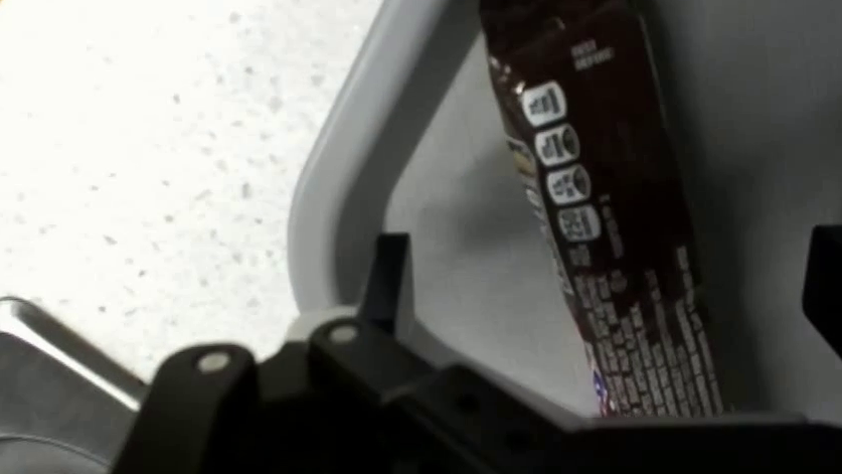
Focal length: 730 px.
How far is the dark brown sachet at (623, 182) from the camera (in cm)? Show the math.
Physical size ≈ 3.0 cm
Edges: (532, 204), (679, 170)
Size in the image = √((679 - 532)² + (204 - 170)²) = 151 px
Distance from the camera = focal length × physical size / size in the image = 730 × 3.0 / 151 = 14.5 cm
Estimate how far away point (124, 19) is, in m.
0.175
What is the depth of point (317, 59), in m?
0.174
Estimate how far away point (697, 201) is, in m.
0.173
